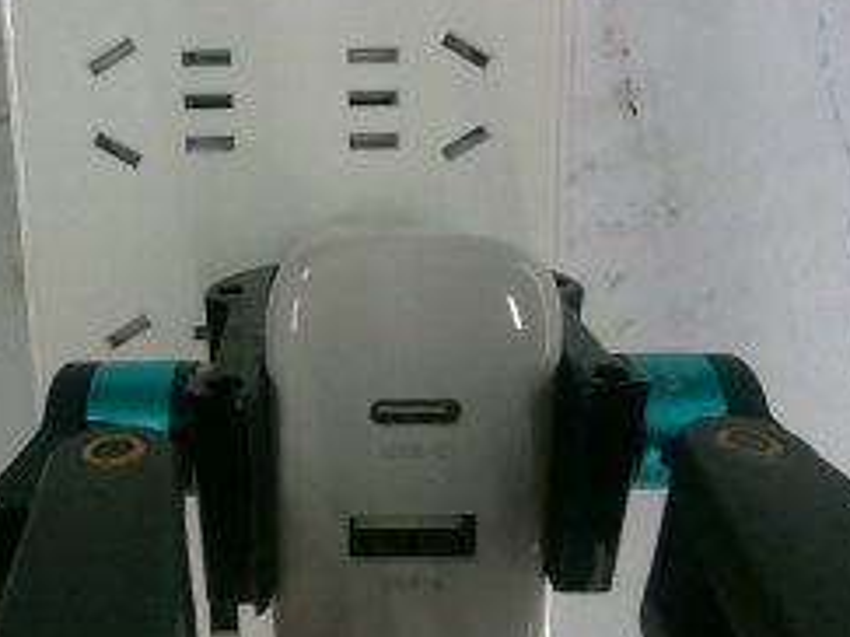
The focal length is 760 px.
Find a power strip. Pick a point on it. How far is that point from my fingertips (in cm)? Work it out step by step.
Where the fingertips would meet: at (384, 414), depth ≈ 11.2 cm
Power strip: at (267, 96), depth ≈ 11.6 cm
Ahead = object depth - fingertip depth = 11.6 - 11.2 = 0.4 cm
Right of the fingertips ≈ -1.7 cm
Down from the fingertips ≈ -4.8 cm
Distance = √(ahead² + right² + down²) = √(0.4² + (-1.7)² + (-4.8)²) = 5.1 cm
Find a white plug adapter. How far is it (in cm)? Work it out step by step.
Location: (414, 316)
Opposite edges: (281, 465), (547, 465)
Apparent size = 547 - 281 = 266 px
Actual size ≈ 3.2 cm
Distance from the camera = focal length × actual size / apparent size = 760 × 3.2 / 266 = 9.1 cm
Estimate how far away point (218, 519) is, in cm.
8.8
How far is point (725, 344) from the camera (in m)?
0.154
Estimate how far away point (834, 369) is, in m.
0.155
